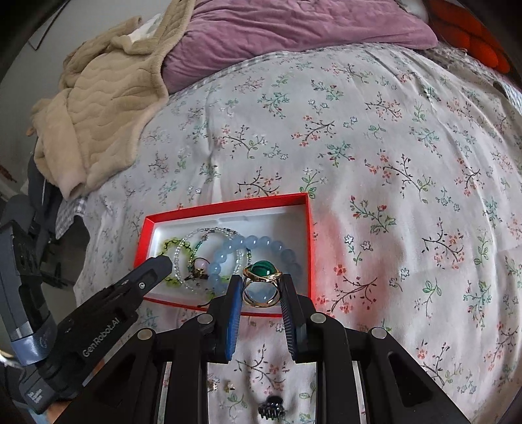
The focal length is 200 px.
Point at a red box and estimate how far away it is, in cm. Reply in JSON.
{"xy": [256, 204], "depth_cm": 16.9}
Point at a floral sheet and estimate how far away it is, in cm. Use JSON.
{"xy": [405, 155], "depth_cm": 17.6}
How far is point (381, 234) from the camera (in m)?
0.16
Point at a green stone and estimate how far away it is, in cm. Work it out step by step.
Pixel: (263, 268)
Opposite edges: (250, 268), (275, 268)
Span in the image = 275 - 250 = 25 px
Actual span ~ 1.5 cm
Depth = focal length * actual span / span in the image = 200 * 1.5 / 25 = 12.0 cm
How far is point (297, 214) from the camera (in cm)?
16.0
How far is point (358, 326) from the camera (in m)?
0.14
